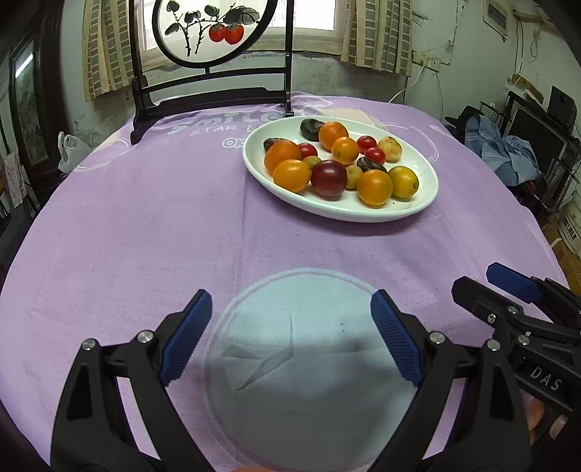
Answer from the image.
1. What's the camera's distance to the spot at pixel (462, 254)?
The spot at pixel (462, 254) appears at a camera distance of 19.0 centimeters.
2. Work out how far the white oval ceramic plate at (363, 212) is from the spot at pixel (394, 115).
The Euclidean distance from the white oval ceramic plate at (363, 212) to the spot at pixel (394, 115) measures 42.0 centimeters.
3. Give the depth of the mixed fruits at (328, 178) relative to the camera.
From the viewpoint of this photo, the mixed fruits at (328, 178) are 21.2 centimeters away.
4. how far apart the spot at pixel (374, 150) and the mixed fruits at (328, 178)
The distance separating the spot at pixel (374, 150) and the mixed fruits at (328, 178) is roughly 11.7 centimeters.
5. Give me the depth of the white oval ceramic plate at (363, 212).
Judging by eye, the white oval ceramic plate at (363, 212) is 17.8 centimeters from the camera.
